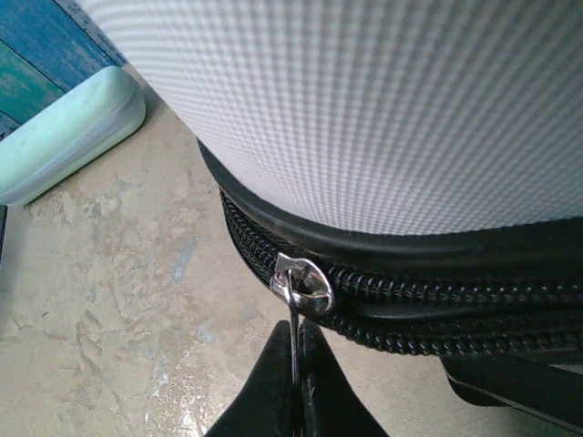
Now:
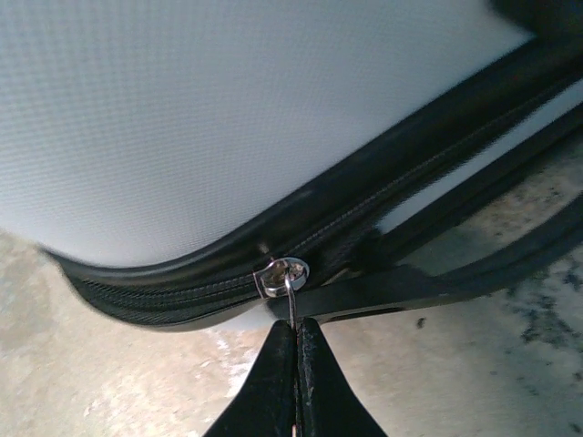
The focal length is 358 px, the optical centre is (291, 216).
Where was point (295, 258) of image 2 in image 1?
moved
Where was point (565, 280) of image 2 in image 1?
out of view
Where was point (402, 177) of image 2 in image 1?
moved
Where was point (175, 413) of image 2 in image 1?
out of view
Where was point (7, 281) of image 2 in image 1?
[160, 353]
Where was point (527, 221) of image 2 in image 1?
out of view
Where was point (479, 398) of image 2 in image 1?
out of view
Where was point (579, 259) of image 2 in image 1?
out of view
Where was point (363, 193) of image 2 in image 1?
moved
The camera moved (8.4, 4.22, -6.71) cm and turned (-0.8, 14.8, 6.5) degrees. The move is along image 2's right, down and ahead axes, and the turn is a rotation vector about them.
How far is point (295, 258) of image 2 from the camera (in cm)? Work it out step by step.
In image 1: it moved, so can't triangulate
Depth by eye ≈ 10.3 cm
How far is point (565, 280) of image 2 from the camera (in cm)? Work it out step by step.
In image 1: out of view, so can't triangulate
Depth by eye ≈ 16.7 cm
